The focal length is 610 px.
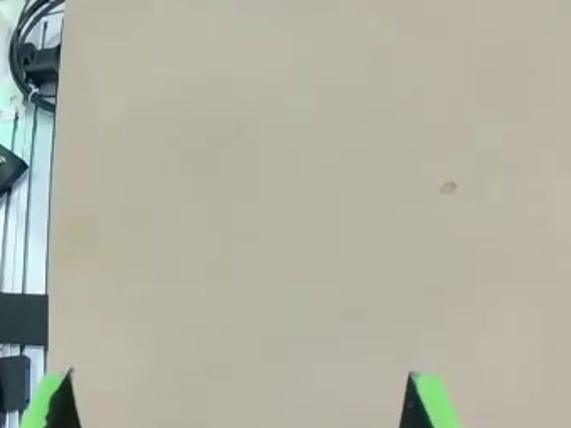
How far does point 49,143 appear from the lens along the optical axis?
28.89 inches

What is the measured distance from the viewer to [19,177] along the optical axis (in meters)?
0.711

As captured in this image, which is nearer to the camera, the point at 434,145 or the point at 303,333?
the point at 303,333

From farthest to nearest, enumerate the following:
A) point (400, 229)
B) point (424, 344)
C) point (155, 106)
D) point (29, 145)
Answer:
point (29, 145)
point (155, 106)
point (400, 229)
point (424, 344)

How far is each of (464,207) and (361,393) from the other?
0.181 metres

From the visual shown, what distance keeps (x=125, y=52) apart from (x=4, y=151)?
24.0 centimetres

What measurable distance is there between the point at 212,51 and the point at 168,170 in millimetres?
146

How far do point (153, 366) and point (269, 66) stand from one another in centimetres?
30.7

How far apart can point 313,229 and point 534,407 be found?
231 mm

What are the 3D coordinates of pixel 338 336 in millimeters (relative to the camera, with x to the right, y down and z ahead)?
(42, 94, 455)

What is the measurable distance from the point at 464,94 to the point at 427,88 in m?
0.037

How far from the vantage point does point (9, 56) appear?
760mm

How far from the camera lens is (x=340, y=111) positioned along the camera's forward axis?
55.0cm

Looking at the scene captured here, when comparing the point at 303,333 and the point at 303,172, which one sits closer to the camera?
the point at 303,333

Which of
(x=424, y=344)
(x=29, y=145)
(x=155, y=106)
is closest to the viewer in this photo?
(x=424, y=344)

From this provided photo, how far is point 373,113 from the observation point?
0.548 m

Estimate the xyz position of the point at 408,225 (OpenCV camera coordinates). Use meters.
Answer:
(0.103, 0.010, 0.494)

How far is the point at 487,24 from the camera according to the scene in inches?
23.46

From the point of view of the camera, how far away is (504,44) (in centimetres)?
58.2

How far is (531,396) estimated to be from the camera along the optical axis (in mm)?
424

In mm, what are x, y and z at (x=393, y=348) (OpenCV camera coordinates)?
(84, 102, 449)

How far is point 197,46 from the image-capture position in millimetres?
598

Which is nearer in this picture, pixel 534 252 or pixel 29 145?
pixel 534 252
